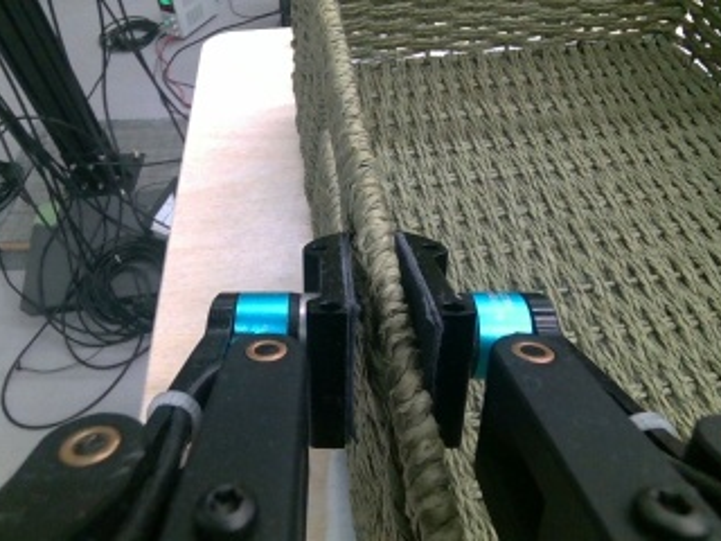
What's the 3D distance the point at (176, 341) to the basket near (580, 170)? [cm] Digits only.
22
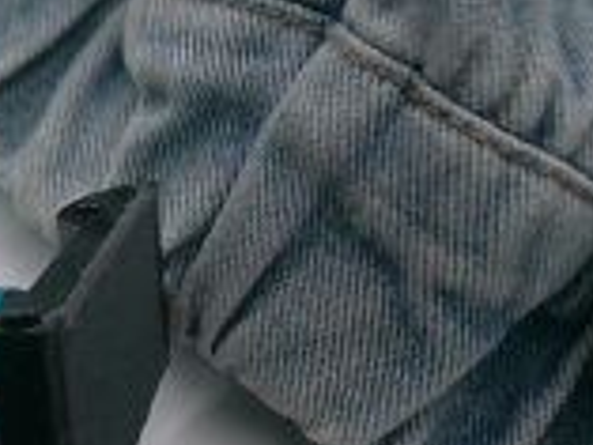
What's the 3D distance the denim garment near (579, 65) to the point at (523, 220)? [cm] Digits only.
2
